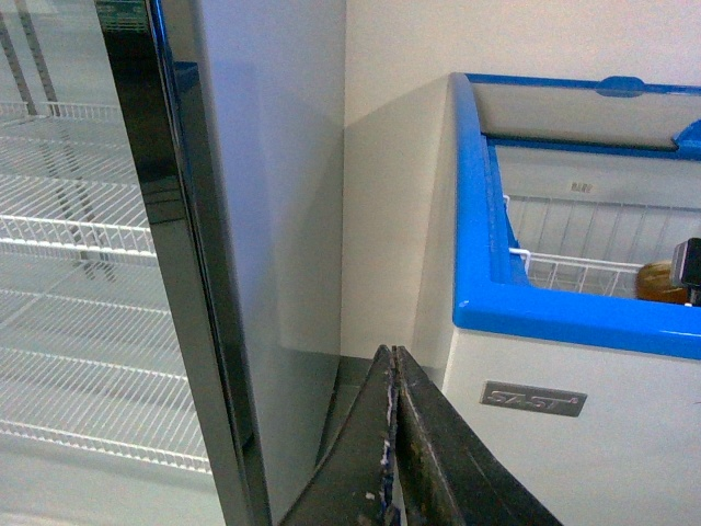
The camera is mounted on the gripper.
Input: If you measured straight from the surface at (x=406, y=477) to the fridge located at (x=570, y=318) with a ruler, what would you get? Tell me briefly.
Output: Looks like 22.2 centimeters.
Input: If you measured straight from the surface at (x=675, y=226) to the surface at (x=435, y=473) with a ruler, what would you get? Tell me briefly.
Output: Looks like 86.0 centimeters.
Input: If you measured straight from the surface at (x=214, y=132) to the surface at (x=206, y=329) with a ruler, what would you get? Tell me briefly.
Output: Looks like 14.9 centimeters.
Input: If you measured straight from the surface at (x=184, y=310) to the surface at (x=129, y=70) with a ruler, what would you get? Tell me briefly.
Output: Looks like 16.9 centimeters.
